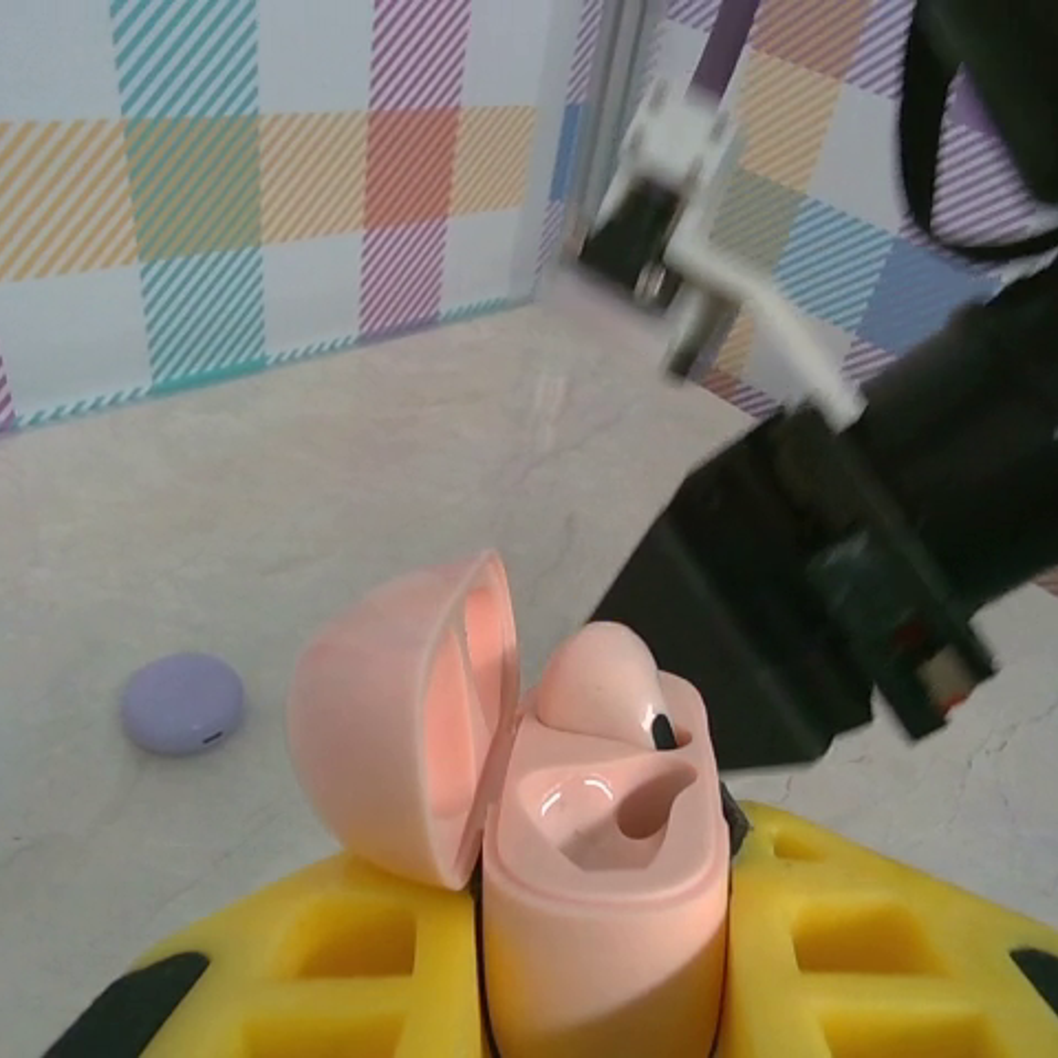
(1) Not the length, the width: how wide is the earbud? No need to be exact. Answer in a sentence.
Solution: Edge to edge, the earbud spans 1 cm.
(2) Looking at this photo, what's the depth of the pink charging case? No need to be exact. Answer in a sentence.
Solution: From the viewpoint of this photo, the pink charging case is 8 cm away.
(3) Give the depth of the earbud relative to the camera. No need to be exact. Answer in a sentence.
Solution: In camera coordinates, the earbud has a depth of 8 cm.
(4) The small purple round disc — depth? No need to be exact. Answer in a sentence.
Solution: From the lens, the small purple round disc is about 38 cm away.
